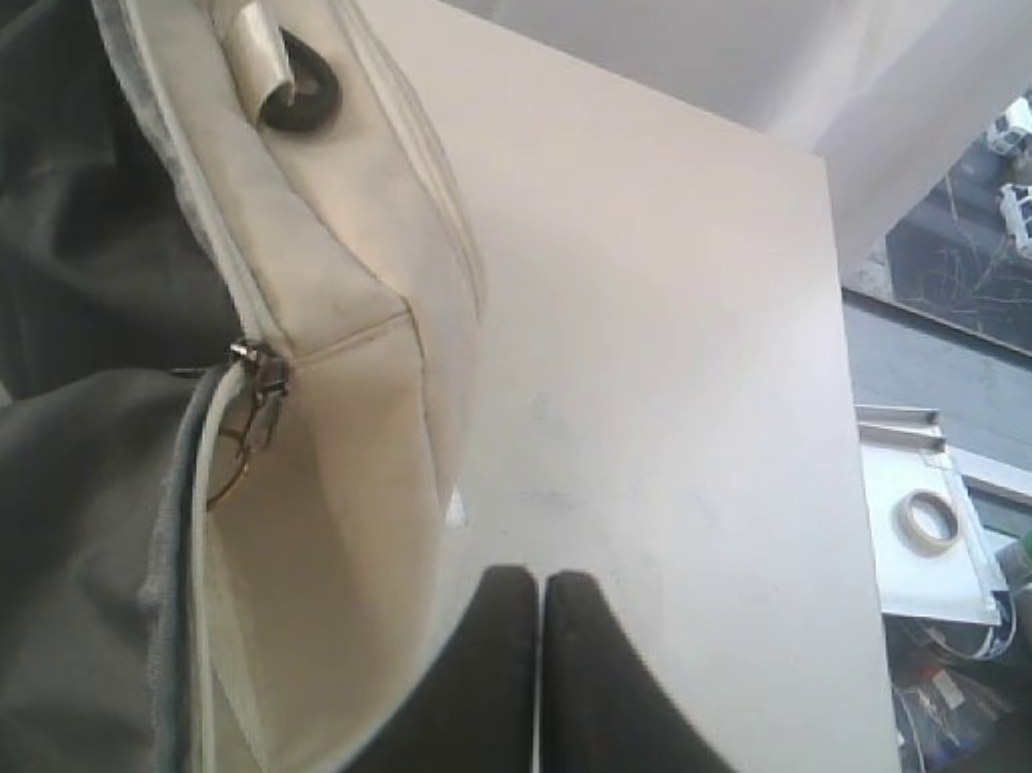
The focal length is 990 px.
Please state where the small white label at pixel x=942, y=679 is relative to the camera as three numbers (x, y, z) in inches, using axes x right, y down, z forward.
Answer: (21.9, 16.3, 54.5)
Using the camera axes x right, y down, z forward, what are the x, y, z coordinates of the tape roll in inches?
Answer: (22.5, 7.0, 59.1)
